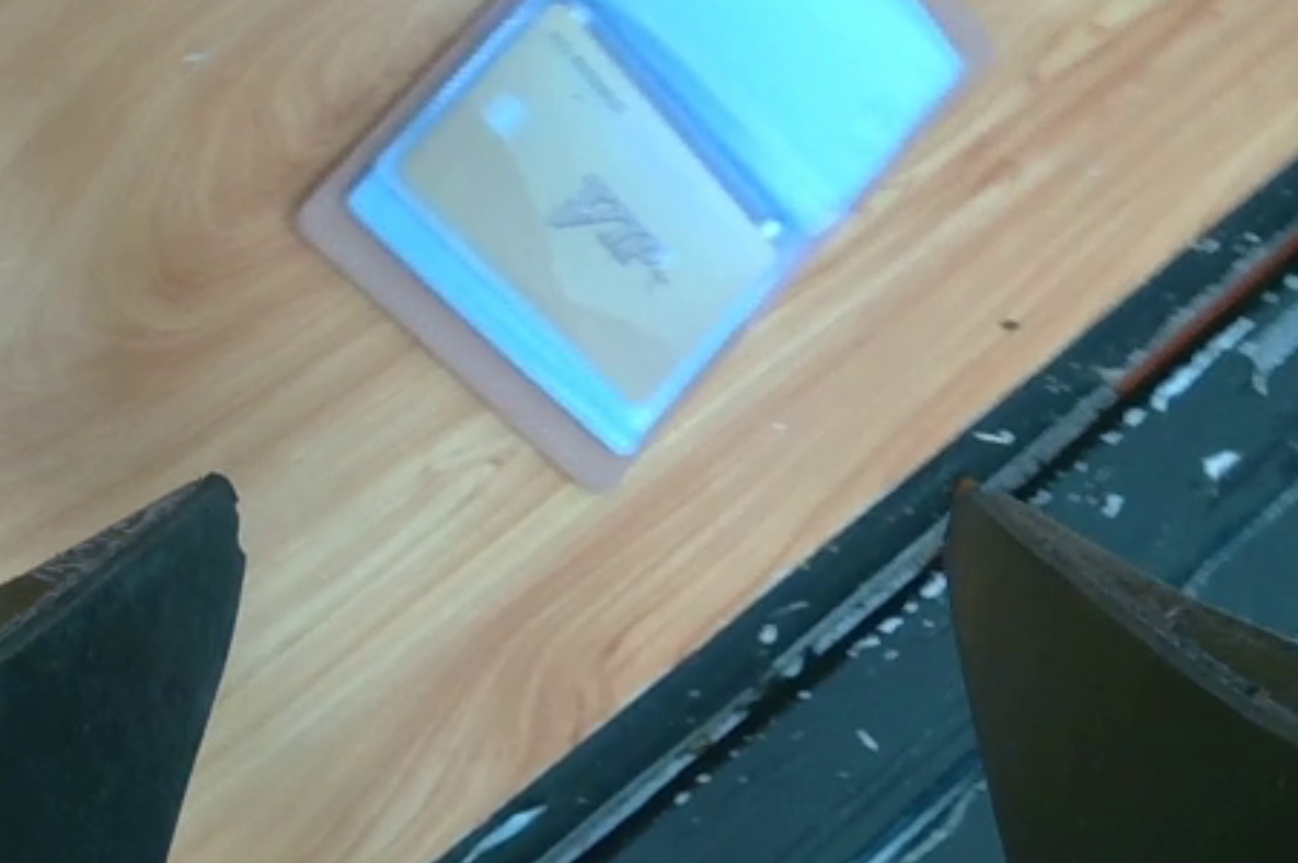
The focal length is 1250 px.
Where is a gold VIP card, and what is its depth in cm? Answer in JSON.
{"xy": [551, 168], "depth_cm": 29.1}
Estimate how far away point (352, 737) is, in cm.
31.4
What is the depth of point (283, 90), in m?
0.275
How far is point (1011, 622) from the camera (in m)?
0.126
